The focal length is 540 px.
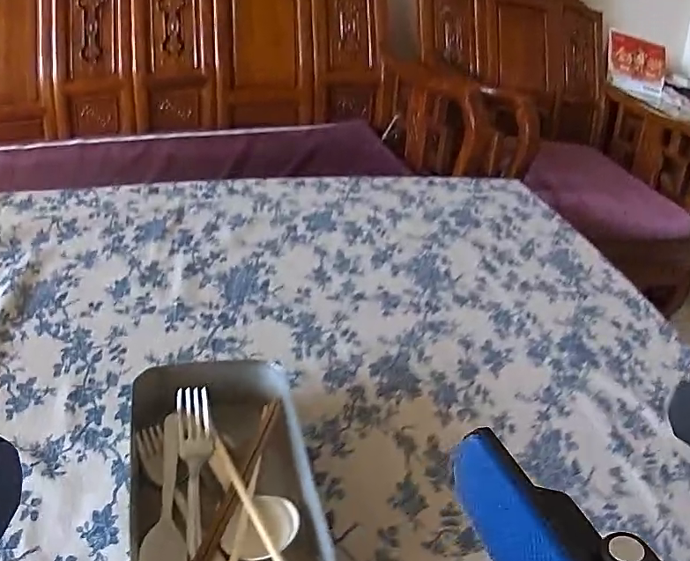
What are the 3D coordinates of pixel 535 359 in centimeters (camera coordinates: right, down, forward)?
(20.9, 8.4, 56.1)

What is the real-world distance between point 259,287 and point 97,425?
25.6 centimetres

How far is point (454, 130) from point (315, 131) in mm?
435

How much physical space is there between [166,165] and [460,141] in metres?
0.657

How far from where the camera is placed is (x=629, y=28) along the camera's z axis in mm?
1664

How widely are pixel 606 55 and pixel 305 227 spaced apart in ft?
5.009

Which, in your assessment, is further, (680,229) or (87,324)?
(680,229)

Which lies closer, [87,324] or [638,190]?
[87,324]

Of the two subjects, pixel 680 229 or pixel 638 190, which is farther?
pixel 638 190

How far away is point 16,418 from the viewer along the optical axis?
1.310 ft

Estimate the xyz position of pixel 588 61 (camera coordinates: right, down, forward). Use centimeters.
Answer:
(86.2, -73.1, 162.0)

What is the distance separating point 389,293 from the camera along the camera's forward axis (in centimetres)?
63.3

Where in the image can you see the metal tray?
(312,532)

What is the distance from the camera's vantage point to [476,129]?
999mm

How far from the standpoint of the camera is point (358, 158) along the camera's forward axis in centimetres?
128.6

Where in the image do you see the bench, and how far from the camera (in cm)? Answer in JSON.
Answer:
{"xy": [329, 151], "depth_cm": 130.9}

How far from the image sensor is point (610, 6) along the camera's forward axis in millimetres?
1609

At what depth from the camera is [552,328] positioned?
61.2 cm

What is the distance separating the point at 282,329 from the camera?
55.4cm
